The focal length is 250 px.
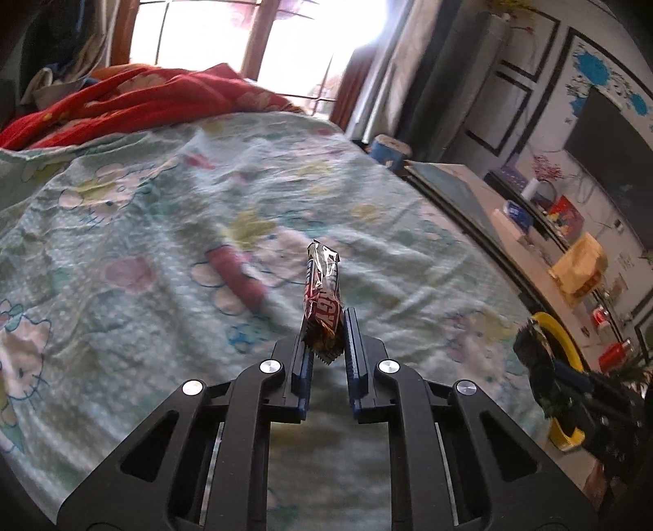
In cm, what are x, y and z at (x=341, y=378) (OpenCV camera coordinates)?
(0.8, 6.4, 12.5)

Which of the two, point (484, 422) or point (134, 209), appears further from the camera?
point (134, 209)

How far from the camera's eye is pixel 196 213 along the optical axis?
0.17 m

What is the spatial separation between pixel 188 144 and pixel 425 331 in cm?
27.4

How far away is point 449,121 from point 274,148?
218.4 cm

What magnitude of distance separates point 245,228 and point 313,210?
0.07 meters

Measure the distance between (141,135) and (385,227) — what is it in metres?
0.30

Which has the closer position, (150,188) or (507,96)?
(150,188)

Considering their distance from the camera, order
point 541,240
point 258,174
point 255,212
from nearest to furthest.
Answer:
point 255,212, point 258,174, point 541,240

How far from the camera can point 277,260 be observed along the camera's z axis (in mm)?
172

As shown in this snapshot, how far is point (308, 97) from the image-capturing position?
1593 mm

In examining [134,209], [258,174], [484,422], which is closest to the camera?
[484,422]

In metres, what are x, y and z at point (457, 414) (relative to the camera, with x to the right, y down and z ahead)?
(0.039, 0.046, 0.058)

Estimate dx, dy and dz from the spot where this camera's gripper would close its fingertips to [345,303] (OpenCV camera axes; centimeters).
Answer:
(1.3, -0.7, 3.4)

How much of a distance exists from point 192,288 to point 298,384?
9.5 cm

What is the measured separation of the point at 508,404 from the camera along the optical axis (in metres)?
0.14

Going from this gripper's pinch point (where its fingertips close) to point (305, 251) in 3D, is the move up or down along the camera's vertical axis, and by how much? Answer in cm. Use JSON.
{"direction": "up", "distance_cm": 4.1}

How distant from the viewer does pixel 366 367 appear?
0.265 feet

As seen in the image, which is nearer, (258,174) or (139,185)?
(139,185)

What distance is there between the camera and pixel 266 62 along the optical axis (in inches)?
47.28

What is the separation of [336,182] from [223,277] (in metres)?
0.17

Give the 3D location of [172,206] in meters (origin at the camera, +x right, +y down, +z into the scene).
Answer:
(-0.120, -0.042, 0.167)

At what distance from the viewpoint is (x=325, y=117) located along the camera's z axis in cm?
181.1

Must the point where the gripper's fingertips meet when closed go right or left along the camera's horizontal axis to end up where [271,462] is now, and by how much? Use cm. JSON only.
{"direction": "left", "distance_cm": 2.5}

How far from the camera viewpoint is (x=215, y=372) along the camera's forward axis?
0.11 metres

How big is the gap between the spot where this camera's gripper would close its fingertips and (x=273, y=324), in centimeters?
3.0

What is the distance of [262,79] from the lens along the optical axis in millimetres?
1293
